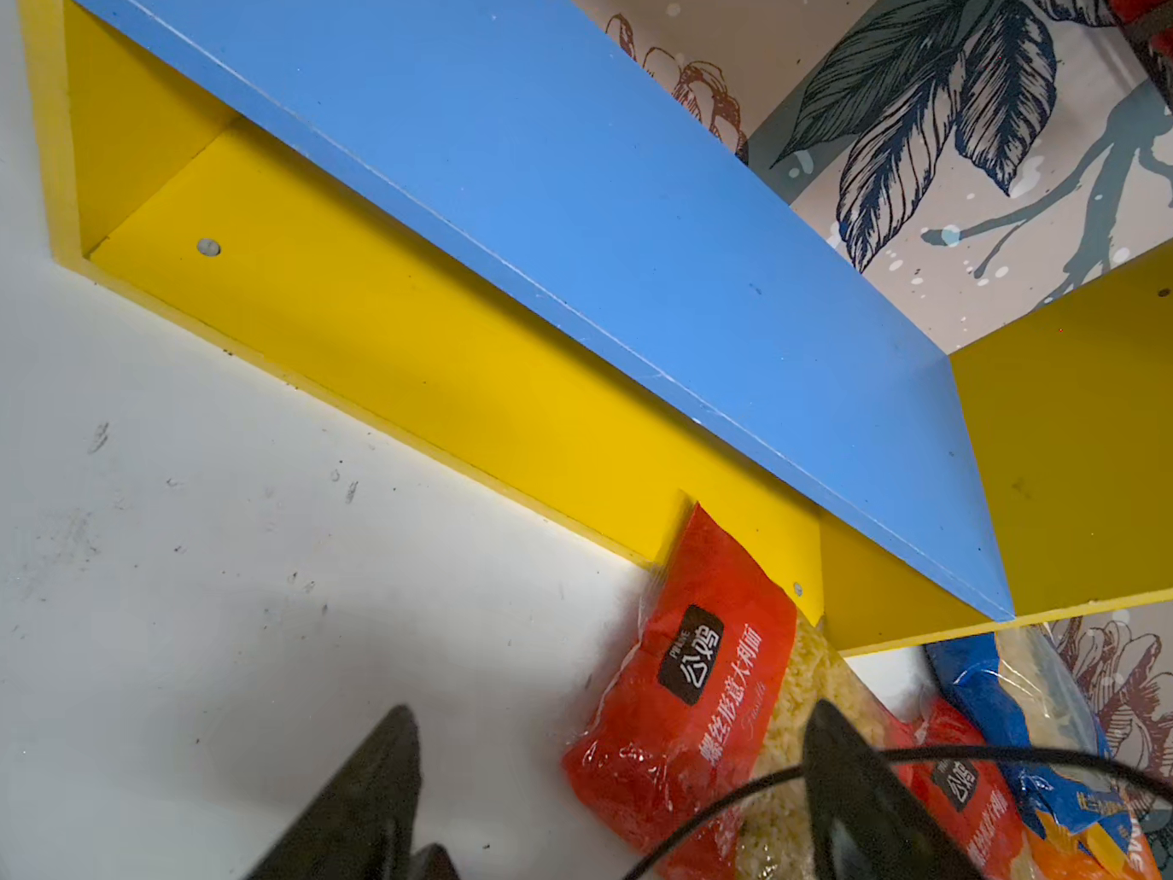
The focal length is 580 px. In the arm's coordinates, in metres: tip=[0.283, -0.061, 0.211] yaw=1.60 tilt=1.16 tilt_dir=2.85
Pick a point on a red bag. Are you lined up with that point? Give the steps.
Red bag: at (689, 696)
Going straight down, the gripper lands at: (304, 781)
Gap right in the image ≈ 0.171 m
Gap up in the image ≈ 0.036 m
Image right, in the arm's axes = (cos(yaw), sin(yaw)) = (cos(1.60), sin(1.60)) = (-0.029, 1.000)
Image up, in the arm's axes = (-sin(yaw), cos(yaw)) = (-1.000, -0.029)
Move = gap right × image right + gap up × image up = 0.171 × (-0.029, 1.000) + 0.036 × (-1.000, -0.029) = (-0.041, 0.170) m
New position = tip + move = (0.283, -0.061) + (-0.041, 0.170) = (0.242, 0.109) m
Length of the move = √((-0.041)² + 0.170²) = 0.175 m
Lined up (within 0.02 m)? 0.175 ≥ 0.02, so no
